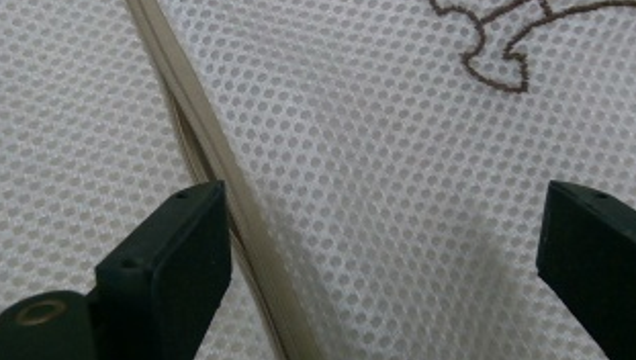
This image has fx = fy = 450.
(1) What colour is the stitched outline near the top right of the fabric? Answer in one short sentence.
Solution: The stitched outline is brown.
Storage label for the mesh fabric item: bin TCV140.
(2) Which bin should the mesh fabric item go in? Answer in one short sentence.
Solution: It should go in bin TCV140.
(3) what is distance of the zipper at (240, 191) to the camera
I need it in m. Round it.
Solution: 0.15 meters.
(4) Looking at this photo, would you say point (287, 103) is nearer to the camera than point (602, 207)?
Solution: No.
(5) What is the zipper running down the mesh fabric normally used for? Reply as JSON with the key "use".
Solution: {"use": "opening and closing a fabric item"}
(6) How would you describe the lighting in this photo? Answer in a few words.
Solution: Fairly dim and soft.
